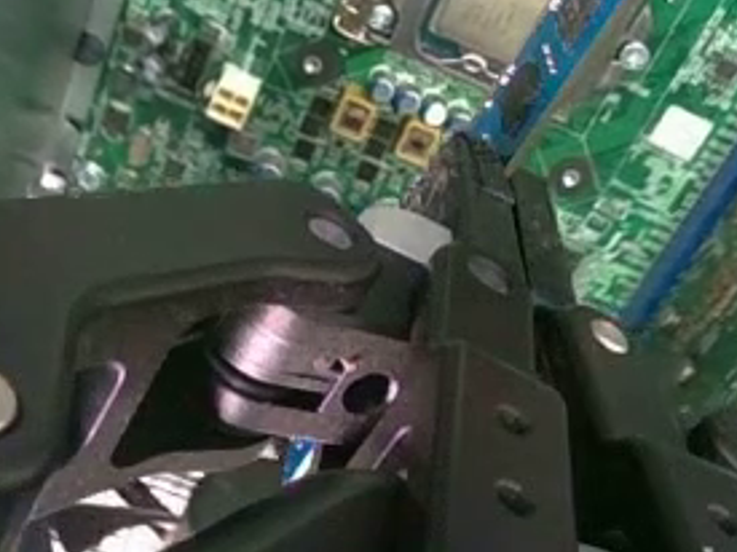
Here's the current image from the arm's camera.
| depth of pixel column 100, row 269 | 93 mm. |
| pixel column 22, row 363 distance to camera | 80 mm. |
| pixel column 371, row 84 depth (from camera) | 272 mm. |
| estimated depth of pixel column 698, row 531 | 92 mm. |
